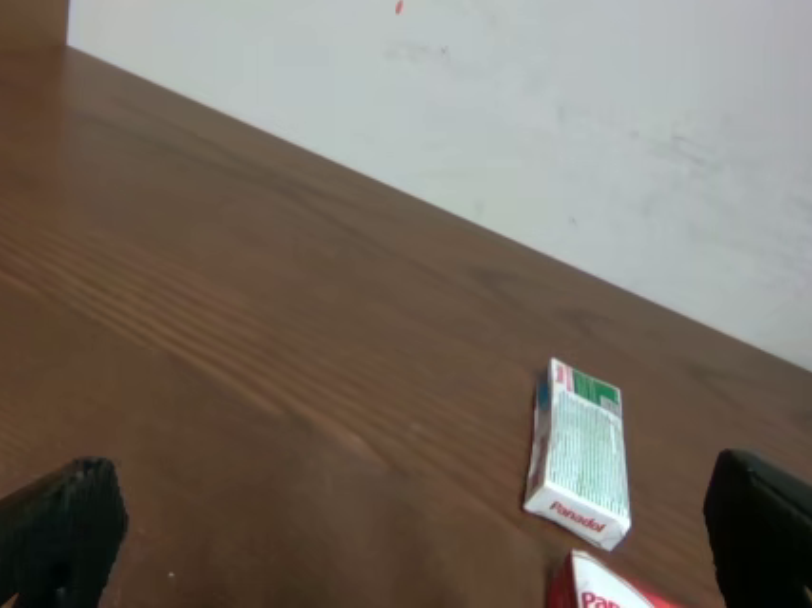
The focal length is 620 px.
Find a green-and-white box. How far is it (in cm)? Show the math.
Pixel: (579, 468)
Opposite edges: (534, 449), (624, 459)
Apparent size = √((624 - 534)² + (459 - 449)²) = 91 px
Physical size ≈ 5.2 cm
Depth = focal length · physical size / apparent size = 620 · 5.2 / 91 = 35.4 cm
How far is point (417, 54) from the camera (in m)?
0.581
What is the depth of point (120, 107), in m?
0.597
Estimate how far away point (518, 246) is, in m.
0.619
